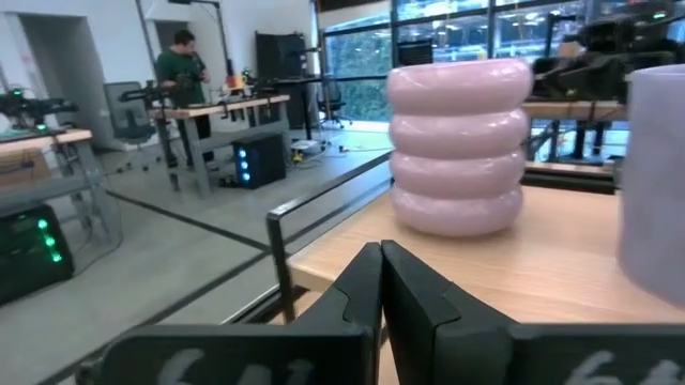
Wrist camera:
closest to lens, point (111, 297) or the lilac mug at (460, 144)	the lilac mug at (460, 144)
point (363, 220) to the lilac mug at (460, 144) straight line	9.4 cm
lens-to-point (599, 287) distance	17.1 cm
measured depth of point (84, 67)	416.7 cm
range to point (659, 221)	14.7 cm
